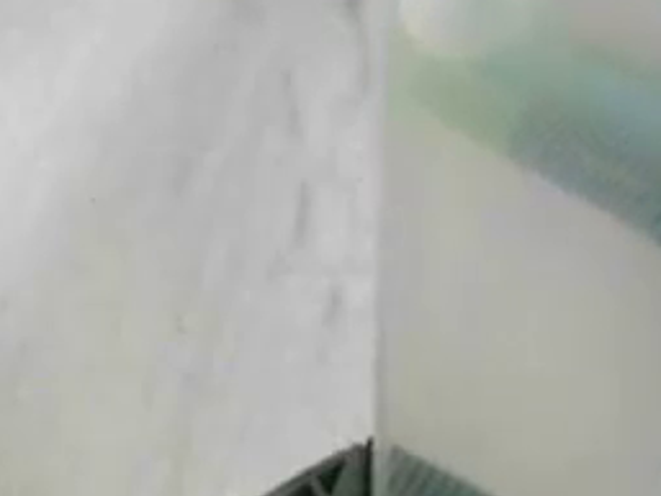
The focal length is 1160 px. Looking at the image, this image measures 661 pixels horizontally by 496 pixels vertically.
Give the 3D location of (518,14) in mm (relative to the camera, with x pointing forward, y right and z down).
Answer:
(222, 36, -45)

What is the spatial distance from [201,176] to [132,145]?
0.63 inches

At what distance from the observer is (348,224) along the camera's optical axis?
9.95 inches

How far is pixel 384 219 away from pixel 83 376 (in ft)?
0.259

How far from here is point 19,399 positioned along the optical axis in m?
0.268

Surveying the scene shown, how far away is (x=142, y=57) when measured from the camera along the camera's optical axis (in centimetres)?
25.1

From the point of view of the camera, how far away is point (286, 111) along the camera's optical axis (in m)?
0.250

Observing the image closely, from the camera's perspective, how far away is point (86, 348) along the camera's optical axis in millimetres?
264

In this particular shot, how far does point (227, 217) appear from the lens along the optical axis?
10.06 inches

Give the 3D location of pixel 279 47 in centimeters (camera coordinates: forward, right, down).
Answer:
(24.7, -1.1, -4.2)

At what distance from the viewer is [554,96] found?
22.2cm

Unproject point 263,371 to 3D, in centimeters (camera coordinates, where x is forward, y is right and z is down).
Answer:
(26.1, -1.5, 2.8)

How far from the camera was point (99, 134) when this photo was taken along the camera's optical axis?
0.255m

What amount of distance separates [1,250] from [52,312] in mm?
17

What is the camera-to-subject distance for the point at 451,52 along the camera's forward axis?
8.86 inches

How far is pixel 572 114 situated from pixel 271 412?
97 mm
